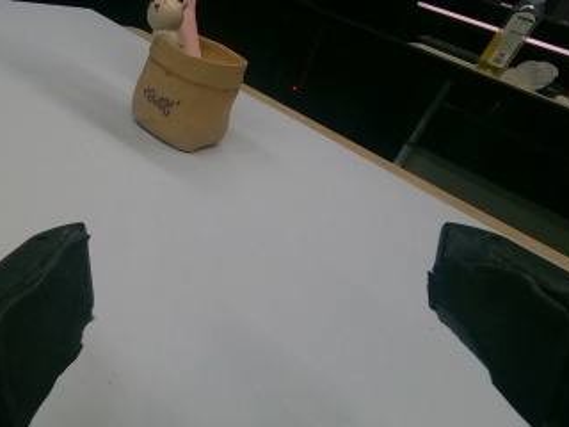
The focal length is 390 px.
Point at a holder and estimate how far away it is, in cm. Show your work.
Position in the image: (187, 80)
Edge pixels: (140, 76), (229, 106)
Size in pixels = √((229 − 140)² + (106 − 76)²) = 94 px
Real size ≈ 7.6 cm
Depth = focal length × real size ÷ size in pixels = 390 × 7.6 ÷ 94 = 31.5 cm
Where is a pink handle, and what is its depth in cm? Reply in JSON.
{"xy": [191, 29], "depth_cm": 30.7}
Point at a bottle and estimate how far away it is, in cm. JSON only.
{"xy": [507, 32], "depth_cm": 104.8}
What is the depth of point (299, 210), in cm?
30.1
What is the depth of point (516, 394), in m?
0.068
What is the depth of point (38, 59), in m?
0.393
